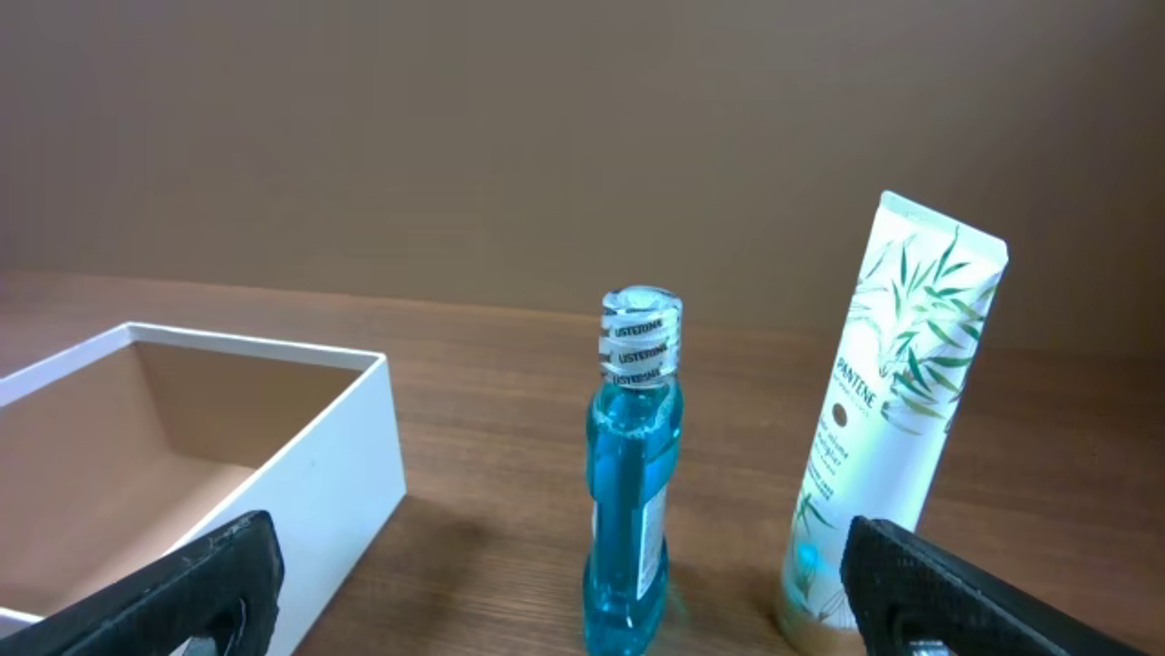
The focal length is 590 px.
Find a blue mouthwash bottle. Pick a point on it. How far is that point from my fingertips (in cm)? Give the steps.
Where the fingertips would meet: pixel (575, 543), depth ≈ 9.5 cm
Blue mouthwash bottle: pixel (638, 407), depth ≈ 22.6 cm
Forward = object depth − fingertip depth = 22.6 − 9.5 = 13.1 cm
Right of the fingertips ≈ 2.4 cm
Down from the fingertips ≈ -0.4 cm
Straight-line distance = √(forward² + right² + down²) = √(13.1² + 2.4² + (-0.4)²) = 13.3 cm
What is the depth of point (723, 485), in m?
0.389
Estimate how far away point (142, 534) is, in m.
0.344
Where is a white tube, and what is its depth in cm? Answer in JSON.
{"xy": [932, 265], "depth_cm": 19.7}
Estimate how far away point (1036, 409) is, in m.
0.473
